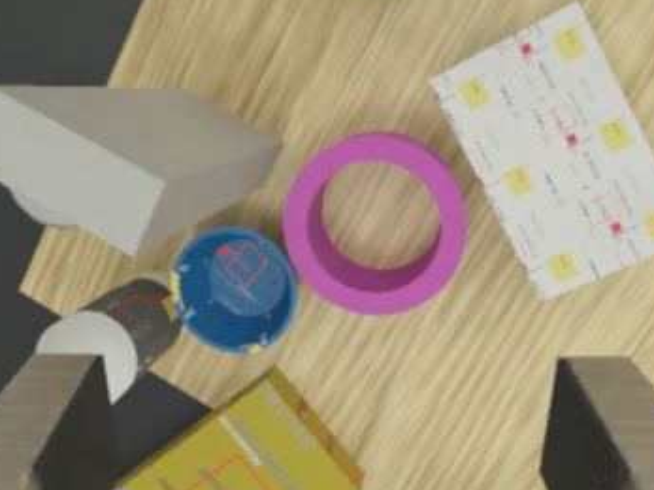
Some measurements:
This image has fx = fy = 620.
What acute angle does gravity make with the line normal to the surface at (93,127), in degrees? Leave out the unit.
90
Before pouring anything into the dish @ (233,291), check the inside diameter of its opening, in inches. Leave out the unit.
2.9
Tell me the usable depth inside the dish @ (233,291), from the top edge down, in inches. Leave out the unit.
1.1
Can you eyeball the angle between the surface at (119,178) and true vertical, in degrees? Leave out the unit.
90
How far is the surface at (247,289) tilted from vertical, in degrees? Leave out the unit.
90
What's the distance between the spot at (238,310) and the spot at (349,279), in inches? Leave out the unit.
3.6
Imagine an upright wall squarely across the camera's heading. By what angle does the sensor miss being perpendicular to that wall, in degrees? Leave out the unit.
17
